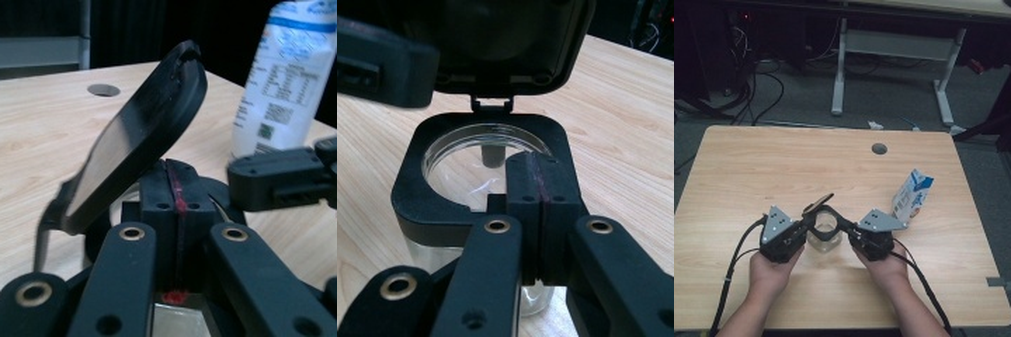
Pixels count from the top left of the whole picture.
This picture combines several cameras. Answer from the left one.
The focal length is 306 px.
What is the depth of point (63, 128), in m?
0.356
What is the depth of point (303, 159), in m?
0.134
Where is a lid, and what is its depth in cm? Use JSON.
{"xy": [139, 143], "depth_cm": 8.2}
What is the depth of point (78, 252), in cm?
21.9
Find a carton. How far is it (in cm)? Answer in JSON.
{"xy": [290, 78], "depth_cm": 26.4}
